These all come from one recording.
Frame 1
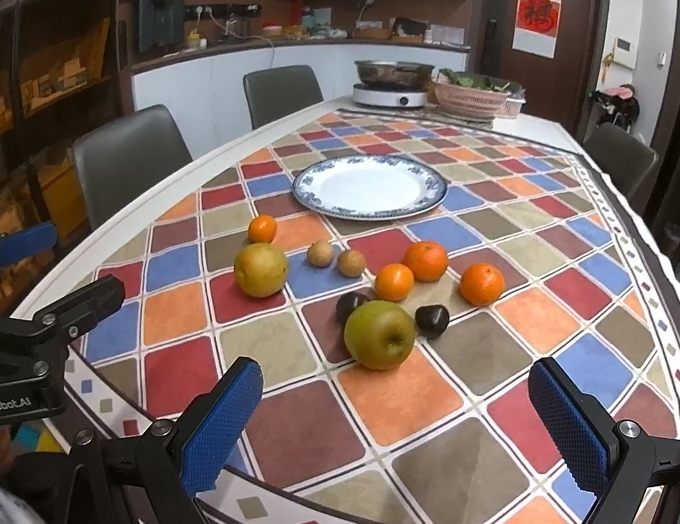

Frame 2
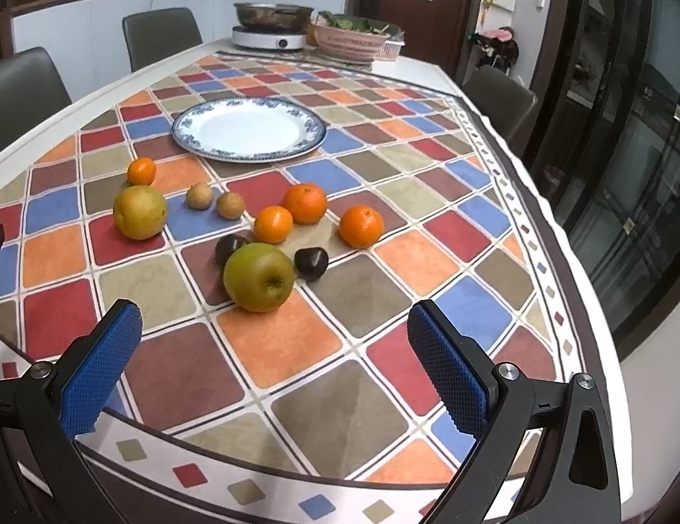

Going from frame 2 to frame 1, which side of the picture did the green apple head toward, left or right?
right
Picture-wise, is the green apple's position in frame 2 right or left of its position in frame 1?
left
